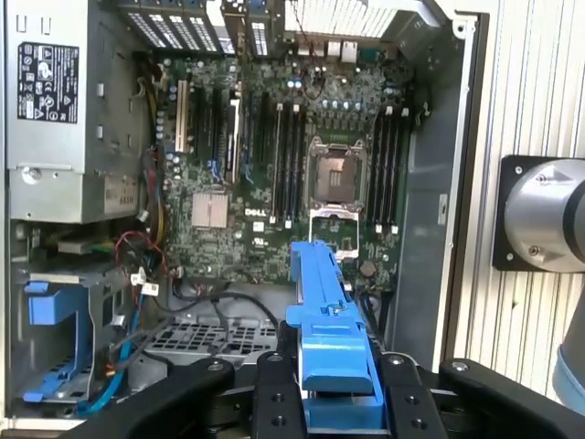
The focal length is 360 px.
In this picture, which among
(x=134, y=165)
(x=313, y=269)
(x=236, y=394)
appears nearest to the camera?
(x=236, y=394)

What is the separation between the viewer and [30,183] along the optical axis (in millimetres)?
318

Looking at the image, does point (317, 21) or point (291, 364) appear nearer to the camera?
point (291, 364)

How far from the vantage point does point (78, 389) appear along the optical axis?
1.192 ft

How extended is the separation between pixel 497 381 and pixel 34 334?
16.46 inches

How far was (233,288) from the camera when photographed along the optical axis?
0.490 metres

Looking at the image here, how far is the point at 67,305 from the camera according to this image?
359 mm

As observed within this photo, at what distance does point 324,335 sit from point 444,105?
0.343 metres

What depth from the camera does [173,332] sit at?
1.508 feet

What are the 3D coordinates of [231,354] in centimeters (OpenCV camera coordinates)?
(-6.9, 14.7, 41.0)

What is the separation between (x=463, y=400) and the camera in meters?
0.107

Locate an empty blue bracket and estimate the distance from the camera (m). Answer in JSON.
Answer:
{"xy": [50, 339], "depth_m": 0.387}

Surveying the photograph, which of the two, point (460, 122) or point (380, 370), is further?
point (460, 122)

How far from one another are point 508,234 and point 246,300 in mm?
376

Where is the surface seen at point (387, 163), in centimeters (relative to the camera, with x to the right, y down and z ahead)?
(12.4, -8.0, 47.1)

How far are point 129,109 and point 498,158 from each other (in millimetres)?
484

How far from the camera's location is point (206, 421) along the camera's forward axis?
0.102m

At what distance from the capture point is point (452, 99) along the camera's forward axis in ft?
1.174
